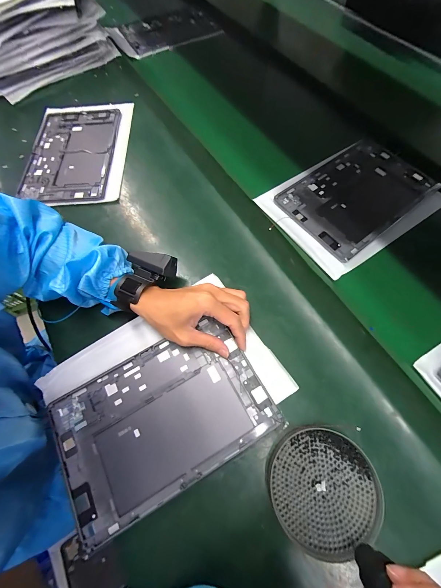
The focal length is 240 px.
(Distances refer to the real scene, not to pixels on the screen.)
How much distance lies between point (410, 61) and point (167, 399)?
95.3cm

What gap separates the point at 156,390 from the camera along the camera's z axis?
0.32 m

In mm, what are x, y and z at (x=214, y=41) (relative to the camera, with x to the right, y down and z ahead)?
(-18, -735, 706)

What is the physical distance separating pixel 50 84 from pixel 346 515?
1.01 m

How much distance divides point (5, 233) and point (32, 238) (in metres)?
0.03

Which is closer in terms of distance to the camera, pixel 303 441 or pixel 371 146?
pixel 303 441

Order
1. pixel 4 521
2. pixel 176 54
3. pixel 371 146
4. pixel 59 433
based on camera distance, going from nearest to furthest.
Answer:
1. pixel 4 521
2. pixel 59 433
3. pixel 371 146
4. pixel 176 54

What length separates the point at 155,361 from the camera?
1.095 ft

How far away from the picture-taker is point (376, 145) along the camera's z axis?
48.5cm

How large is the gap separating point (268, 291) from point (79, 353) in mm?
283

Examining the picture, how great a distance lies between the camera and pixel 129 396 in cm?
31.8

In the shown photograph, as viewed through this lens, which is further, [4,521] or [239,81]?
[239,81]

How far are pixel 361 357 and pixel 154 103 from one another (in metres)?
0.66

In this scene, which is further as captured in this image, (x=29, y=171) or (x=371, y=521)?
(x=29, y=171)

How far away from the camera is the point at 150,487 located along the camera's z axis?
0.912 ft

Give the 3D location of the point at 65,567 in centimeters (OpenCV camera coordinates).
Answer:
(-39.8, 70.0, 62.3)

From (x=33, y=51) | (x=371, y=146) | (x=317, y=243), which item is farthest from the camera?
(x=33, y=51)

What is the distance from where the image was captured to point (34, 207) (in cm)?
35.0

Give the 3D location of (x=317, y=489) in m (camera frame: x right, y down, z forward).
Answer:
(0.106, 0.214, 0.267)

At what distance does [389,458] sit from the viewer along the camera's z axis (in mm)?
278

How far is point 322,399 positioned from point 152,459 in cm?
22.0

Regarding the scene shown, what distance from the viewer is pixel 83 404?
31.5 cm

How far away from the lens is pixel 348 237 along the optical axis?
0.40 metres
